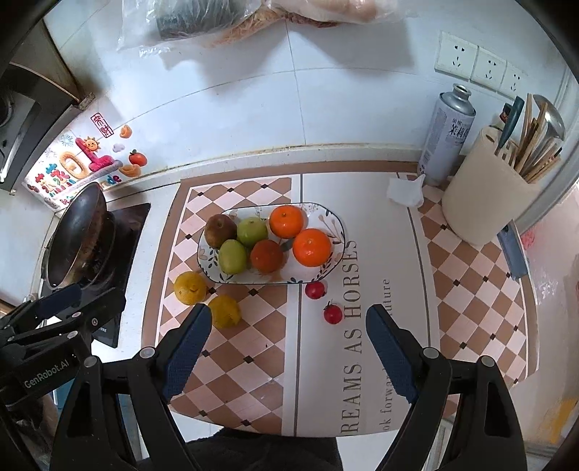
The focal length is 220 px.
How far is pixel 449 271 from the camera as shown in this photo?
34.5 centimetres

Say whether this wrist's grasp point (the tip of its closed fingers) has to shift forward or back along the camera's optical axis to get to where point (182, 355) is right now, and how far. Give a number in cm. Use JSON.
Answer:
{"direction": "back", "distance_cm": 5.2}

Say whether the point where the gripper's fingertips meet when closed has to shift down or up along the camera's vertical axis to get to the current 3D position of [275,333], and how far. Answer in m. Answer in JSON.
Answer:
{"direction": "down", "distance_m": 0.110}

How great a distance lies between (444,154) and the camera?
13.53 inches

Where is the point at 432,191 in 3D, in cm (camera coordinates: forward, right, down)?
(42.4, 33.2, -12.5)

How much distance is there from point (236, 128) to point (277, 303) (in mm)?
369

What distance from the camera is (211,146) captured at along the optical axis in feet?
1.550

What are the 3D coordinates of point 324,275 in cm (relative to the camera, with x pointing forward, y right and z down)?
(35.7, 5.9, 4.8)

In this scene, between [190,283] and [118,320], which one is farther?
[118,320]

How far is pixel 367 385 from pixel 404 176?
17.29 inches

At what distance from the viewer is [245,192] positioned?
497 millimetres

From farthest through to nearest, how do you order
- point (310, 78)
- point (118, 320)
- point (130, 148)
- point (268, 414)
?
point (130, 148) → point (118, 320) → point (310, 78) → point (268, 414)

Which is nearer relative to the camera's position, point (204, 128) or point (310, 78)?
point (310, 78)

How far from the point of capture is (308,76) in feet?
1.034

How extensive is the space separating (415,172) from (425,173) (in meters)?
0.043

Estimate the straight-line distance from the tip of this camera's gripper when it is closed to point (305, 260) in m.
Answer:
0.229

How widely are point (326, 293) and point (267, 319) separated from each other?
110 millimetres

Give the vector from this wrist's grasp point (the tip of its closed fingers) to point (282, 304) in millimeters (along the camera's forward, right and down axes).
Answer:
(245, -11, 65)

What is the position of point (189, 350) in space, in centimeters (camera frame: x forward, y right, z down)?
(8.4, -4.4, 4.6)

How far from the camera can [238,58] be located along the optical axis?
0.912ft

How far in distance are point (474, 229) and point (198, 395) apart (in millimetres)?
609

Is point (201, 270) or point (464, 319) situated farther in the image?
point (201, 270)

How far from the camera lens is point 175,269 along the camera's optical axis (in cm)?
43.8

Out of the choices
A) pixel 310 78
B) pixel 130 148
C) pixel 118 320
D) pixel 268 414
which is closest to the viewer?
pixel 268 414

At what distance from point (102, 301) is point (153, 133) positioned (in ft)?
1.555

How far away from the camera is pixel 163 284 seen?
42.7 centimetres

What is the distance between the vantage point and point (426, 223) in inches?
15.50
